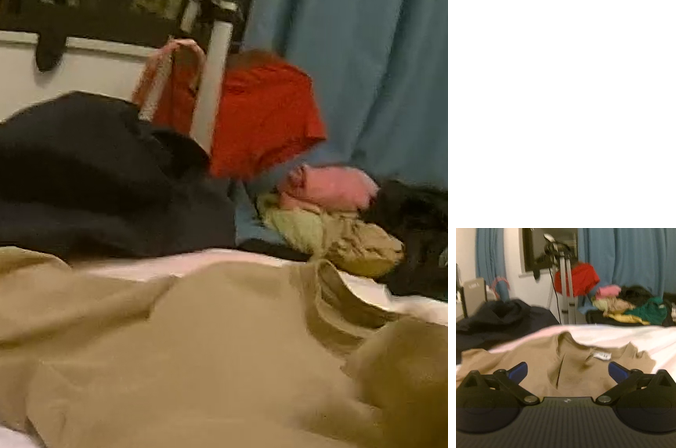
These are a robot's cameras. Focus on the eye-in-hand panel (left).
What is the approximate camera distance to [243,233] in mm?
1362

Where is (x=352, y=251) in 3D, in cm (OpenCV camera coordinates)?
(27.2, 5.0, 122.0)

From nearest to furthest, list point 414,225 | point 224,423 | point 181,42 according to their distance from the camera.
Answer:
point 224,423 < point 181,42 < point 414,225

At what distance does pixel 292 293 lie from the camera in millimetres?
491

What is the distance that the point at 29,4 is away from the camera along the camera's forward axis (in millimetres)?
1748

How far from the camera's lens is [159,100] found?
1160 mm

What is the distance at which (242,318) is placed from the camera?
0.416 meters

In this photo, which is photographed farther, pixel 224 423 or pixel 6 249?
pixel 6 249

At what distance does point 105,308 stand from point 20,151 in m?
0.141

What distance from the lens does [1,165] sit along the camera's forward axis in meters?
0.415

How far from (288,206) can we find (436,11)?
74.9cm

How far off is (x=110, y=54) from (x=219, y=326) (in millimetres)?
1450

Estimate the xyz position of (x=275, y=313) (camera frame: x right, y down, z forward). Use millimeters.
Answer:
(39, 67, 440)

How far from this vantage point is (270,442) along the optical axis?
0.296m

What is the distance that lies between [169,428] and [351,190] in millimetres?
1211

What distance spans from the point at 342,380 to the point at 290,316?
95mm

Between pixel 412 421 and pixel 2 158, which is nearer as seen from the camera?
pixel 412 421

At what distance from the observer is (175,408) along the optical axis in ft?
1.019

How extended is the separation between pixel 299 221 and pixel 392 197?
0.260 m

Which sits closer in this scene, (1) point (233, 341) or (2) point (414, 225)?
(1) point (233, 341)

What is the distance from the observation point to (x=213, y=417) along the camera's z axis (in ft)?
1.012

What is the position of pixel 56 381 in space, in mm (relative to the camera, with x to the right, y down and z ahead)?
(-90, 83, 296)

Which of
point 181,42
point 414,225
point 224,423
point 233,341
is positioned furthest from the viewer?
point 414,225
